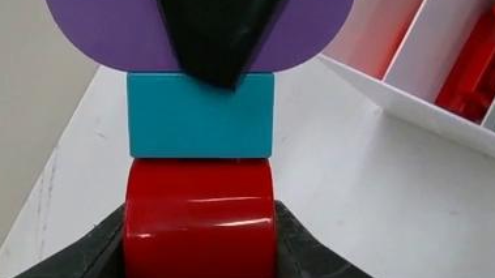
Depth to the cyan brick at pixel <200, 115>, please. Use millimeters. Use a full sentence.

From the viewpoint of this photo, the cyan brick at pixel <200, 115> is 114 millimeters away.

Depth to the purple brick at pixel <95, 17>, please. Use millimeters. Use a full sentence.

From the viewpoint of this photo, the purple brick at pixel <95, 17> is 103 millimeters away.

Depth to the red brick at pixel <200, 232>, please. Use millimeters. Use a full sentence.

From the viewpoint of this photo, the red brick at pixel <200, 232> is 109 millimeters away.

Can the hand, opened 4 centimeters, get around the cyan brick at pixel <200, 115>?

yes

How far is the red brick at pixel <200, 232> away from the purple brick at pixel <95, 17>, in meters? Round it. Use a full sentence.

A straight line from the red brick at pixel <200, 232> to the purple brick at pixel <95, 17> would be 0.05 meters long.

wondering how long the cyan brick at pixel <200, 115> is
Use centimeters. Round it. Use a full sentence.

The length of the cyan brick at pixel <200, 115> is about 3 centimeters.

